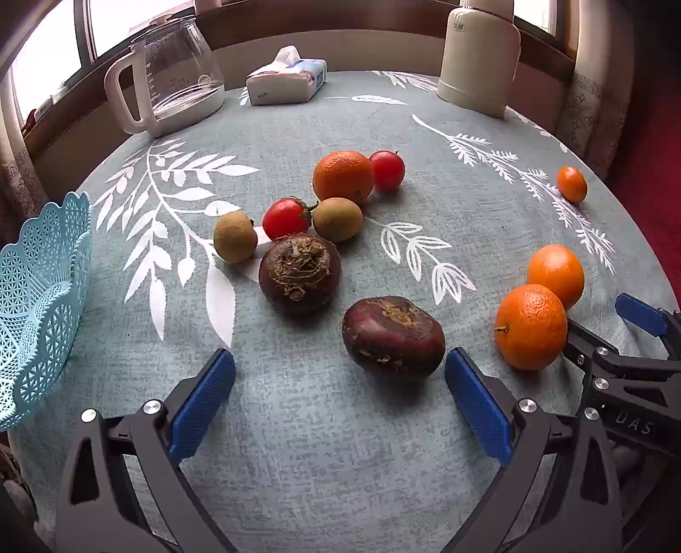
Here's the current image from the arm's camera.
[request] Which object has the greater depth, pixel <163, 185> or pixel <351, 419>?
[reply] The more distant is pixel <163, 185>.
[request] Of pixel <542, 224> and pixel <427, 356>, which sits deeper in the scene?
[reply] Pixel <542, 224> is more distant.
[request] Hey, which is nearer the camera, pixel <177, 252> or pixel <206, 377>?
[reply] Pixel <206, 377> is nearer the lens.
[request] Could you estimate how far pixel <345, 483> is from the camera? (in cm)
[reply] Close to 7.8 centimeters.
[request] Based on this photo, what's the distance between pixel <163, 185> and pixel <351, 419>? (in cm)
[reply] Approximately 24.9 centimeters.
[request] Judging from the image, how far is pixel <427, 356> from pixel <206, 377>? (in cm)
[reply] roughly 8.2 centimeters
